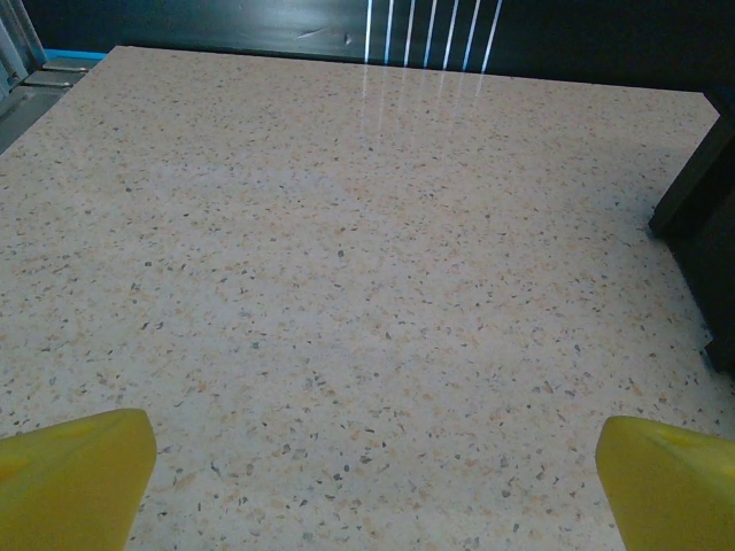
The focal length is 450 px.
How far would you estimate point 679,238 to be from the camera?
10.01 inches

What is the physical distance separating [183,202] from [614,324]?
9.64 inches

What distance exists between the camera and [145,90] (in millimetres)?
350

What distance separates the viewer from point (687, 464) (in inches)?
2.71

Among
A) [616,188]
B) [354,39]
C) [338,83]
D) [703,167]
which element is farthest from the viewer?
[354,39]

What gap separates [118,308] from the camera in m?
0.209

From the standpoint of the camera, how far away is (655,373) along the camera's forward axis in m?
0.203

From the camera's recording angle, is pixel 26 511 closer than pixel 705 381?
Yes

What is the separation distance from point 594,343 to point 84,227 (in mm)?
272

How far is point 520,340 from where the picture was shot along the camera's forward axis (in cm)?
21.1

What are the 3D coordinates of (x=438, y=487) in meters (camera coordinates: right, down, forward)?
(0.026, 0.078, 0.164)

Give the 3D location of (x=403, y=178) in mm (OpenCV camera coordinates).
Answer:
(24, -63, 292)

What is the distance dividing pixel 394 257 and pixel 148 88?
0.258 meters

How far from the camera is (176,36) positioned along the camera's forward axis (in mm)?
406

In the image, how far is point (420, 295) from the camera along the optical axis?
22.6cm

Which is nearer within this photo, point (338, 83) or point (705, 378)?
point (705, 378)

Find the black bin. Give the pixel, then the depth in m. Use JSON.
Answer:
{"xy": [701, 207], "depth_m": 0.236}

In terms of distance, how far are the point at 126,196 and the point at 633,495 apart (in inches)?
10.93
